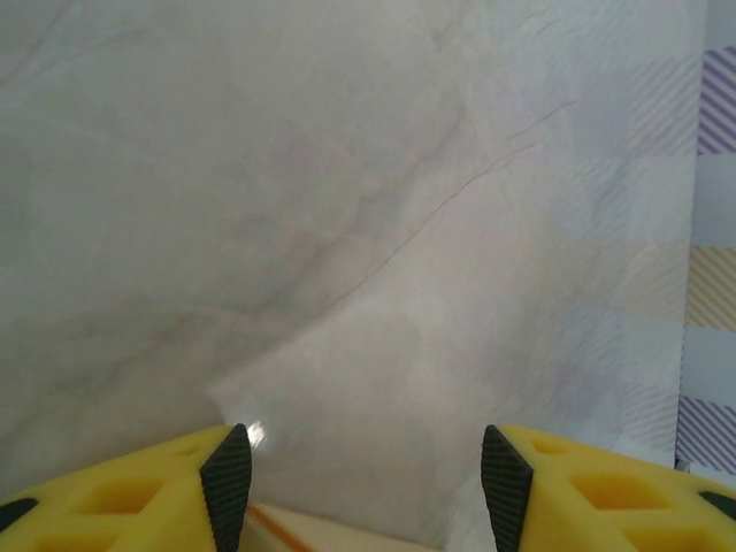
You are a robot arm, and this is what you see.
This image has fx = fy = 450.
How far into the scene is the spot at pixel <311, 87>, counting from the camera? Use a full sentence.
The distance from the camera to the spot at pixel <311, 87> is 97 millimeters.
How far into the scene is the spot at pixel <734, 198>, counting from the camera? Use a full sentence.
The distance from the camera to the spot at pixel <734, 198> is 407 millimeters.
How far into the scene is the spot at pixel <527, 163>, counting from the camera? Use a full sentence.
The distance from the camera to the spot at pixel <527, 163> is 167 millimeters.
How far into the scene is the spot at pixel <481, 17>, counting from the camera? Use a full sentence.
The distance from the camera to the spot at pixel <481, 17> is 136 millimeters.
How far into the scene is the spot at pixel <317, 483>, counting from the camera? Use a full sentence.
The distance from the camera to the spot at pixel <317, 483> is 114 millimeters.
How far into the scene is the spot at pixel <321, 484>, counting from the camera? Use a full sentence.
The distance from the camera to the spot at pixel <321, 484> is 115 millimeters.
